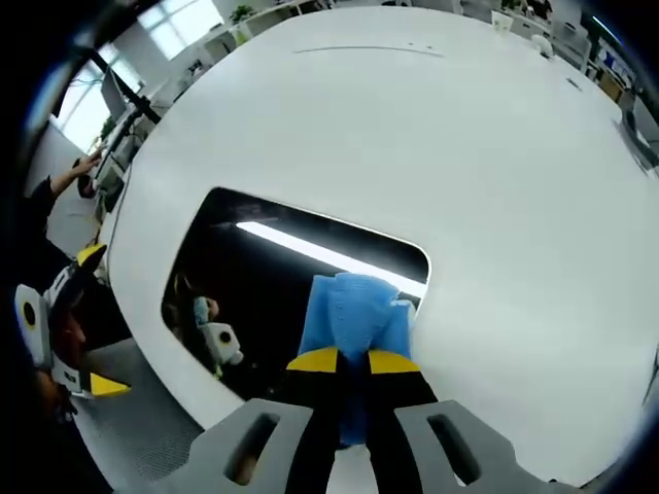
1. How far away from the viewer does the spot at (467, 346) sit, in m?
0.118 m.
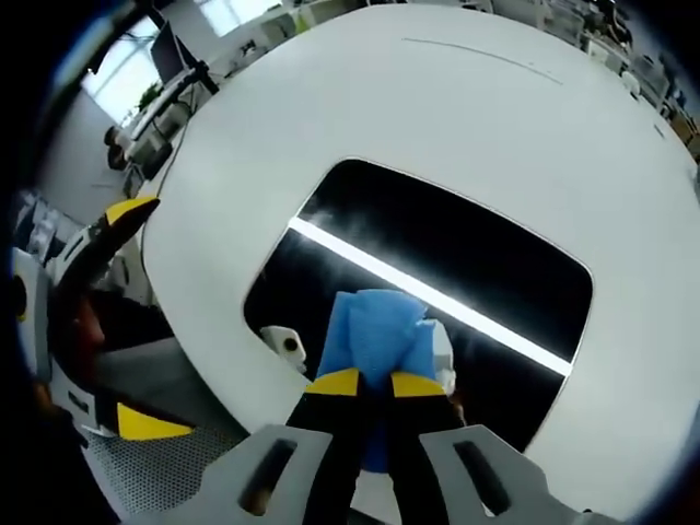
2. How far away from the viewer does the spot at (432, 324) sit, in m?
0.110 m.
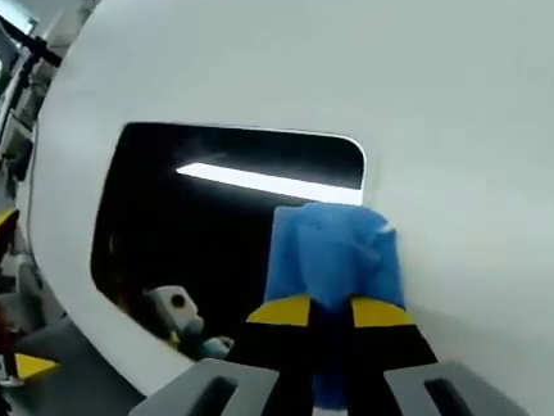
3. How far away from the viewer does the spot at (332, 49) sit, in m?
0.155 m.
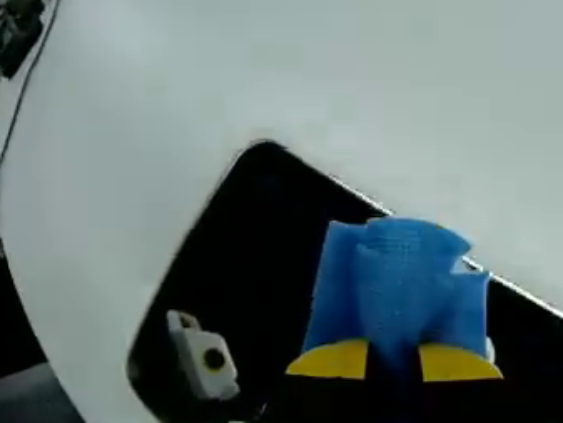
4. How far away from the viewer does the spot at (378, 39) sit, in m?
0.159 m.
